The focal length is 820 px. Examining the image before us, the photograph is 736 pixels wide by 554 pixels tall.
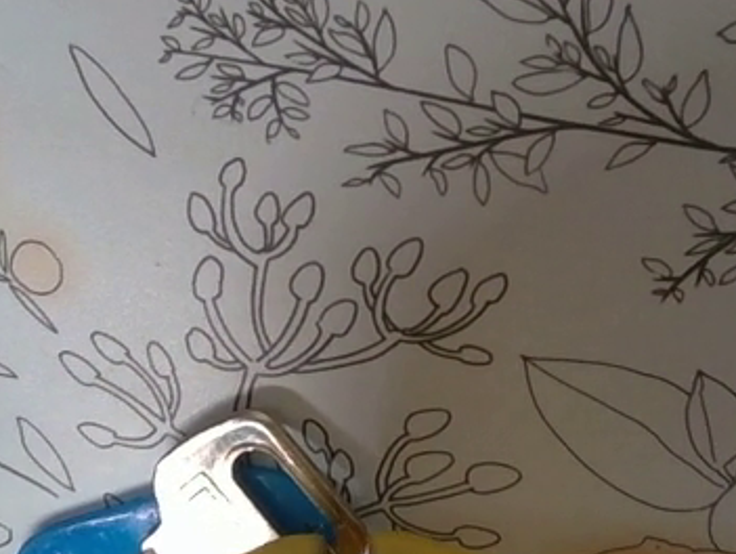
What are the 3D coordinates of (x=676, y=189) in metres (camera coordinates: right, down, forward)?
(0.030, -0.008, 0.079)

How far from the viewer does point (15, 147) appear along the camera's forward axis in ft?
0.296

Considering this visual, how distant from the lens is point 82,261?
9.4cm

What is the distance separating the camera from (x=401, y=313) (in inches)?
3.50

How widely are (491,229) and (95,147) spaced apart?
44 mm

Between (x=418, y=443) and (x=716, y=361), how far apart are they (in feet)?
0.108

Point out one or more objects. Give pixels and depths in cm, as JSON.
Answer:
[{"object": "blue-tagged key", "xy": [208, 523], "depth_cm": 10.1}]

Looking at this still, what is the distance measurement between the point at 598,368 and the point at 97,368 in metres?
0.058

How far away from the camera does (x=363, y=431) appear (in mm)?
95

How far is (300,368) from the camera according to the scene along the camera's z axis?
0.093 metres

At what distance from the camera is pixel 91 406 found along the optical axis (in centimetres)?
10.0

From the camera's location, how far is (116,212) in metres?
0.091

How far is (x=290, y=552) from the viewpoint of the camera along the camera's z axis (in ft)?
0.274

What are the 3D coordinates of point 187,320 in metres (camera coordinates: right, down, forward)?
(-0.021, 0.005, 0.094)
